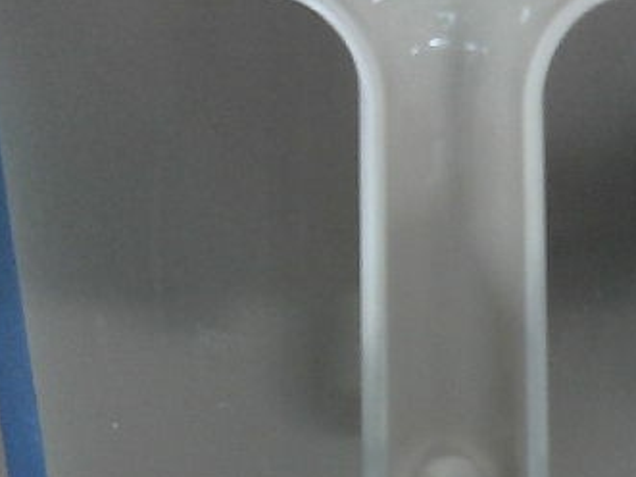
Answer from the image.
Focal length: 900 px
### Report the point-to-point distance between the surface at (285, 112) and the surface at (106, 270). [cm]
They're about 5.9 cm apart.

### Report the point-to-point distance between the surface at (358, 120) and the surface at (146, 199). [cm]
Best guess: 5.4 cm.

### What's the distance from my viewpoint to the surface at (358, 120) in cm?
21.7 cm.

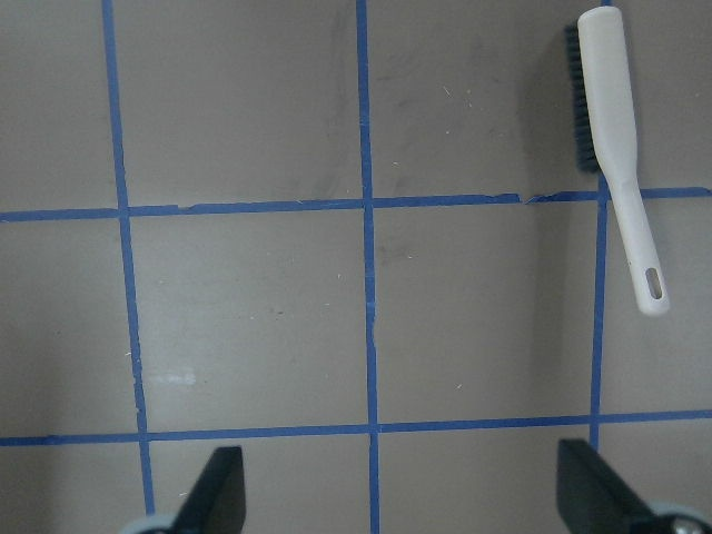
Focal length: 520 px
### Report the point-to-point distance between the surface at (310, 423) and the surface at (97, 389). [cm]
They're about 22.8 cm apart.

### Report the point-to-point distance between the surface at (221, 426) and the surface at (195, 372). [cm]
Best guess: 6.6 cm.

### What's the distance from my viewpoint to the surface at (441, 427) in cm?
55.6 cm.

